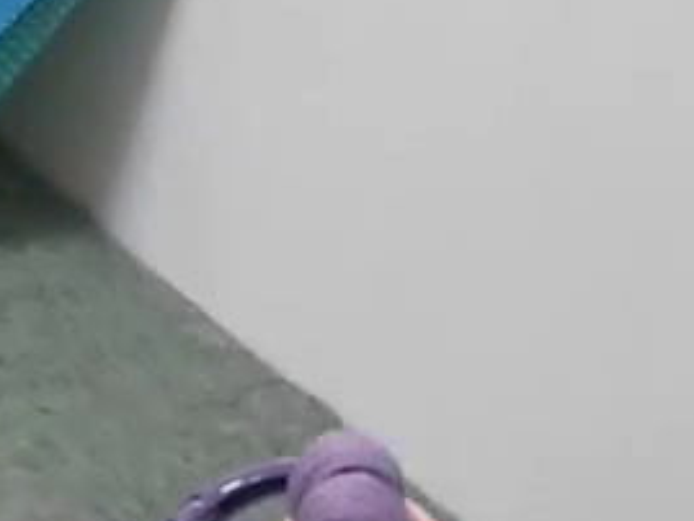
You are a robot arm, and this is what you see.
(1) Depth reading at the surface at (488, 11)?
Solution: 0.492 meters.
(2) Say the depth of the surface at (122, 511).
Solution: 0.473 meters.
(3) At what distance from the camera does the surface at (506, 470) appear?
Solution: 0.520 meters.
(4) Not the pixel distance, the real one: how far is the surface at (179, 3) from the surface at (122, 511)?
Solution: 0.256 meters.
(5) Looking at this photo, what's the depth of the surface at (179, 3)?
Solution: 0.591 meters.
